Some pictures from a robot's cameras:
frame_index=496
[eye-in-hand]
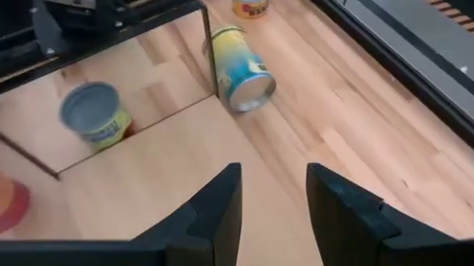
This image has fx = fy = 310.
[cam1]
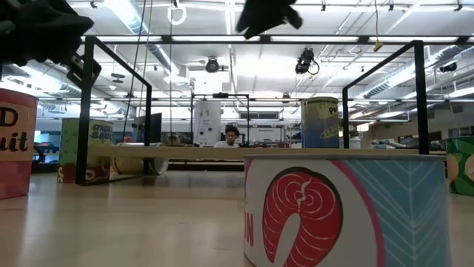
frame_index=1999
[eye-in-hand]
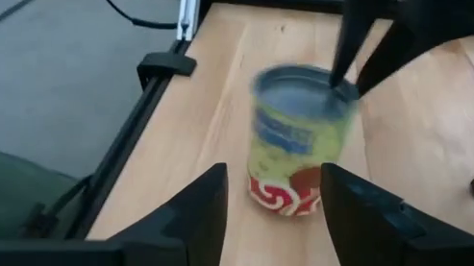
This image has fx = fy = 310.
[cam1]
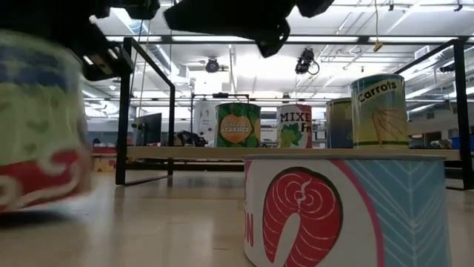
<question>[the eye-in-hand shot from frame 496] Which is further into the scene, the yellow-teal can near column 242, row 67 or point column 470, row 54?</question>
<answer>Point column 470, row 54</answer>
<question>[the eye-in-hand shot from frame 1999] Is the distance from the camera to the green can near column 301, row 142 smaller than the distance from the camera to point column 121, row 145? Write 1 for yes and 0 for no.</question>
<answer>1</answer>
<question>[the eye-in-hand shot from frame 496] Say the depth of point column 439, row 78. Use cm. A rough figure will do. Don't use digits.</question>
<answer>One hundred fifty-one centimetres</answer>
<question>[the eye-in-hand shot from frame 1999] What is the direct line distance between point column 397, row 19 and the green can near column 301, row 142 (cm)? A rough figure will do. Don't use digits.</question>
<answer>Nine centimetres</answer>
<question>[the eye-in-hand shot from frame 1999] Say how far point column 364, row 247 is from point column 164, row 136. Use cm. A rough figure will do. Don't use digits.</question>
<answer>Twenty-three centimetres</answer>
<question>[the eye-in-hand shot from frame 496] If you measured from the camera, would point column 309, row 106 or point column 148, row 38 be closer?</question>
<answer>Point column 309, row 106</answer>
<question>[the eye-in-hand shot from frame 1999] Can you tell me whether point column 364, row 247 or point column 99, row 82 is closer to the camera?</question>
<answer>Point column 364, row 247</answer>
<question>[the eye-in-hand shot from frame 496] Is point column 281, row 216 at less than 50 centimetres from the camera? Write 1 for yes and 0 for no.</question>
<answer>1</answer>
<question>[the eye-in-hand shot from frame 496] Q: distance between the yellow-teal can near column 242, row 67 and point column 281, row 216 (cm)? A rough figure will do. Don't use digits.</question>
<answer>Eighteen centimetres</answer>
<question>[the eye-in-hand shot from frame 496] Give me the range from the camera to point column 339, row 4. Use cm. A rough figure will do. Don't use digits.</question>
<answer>Fifty centimetres</answer>
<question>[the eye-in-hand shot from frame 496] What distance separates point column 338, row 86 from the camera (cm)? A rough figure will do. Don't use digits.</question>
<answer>Forty-five centimetres</answer>
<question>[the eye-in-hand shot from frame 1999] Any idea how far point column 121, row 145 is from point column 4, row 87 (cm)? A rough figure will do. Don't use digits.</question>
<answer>One hundred forty-six centimetres</answer>
